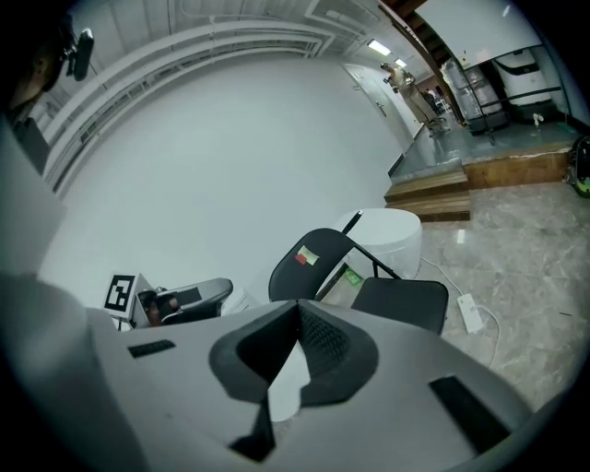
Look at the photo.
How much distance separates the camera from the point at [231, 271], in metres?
Approximately 0.99 m
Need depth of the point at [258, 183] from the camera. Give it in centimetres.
Approximately 107 cm
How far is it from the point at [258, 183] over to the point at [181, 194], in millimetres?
Approximately 603 mm
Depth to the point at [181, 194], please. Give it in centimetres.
Approximately 84 cm
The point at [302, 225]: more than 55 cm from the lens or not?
Yes
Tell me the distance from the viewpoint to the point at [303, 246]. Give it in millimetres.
Approximately 570 mm
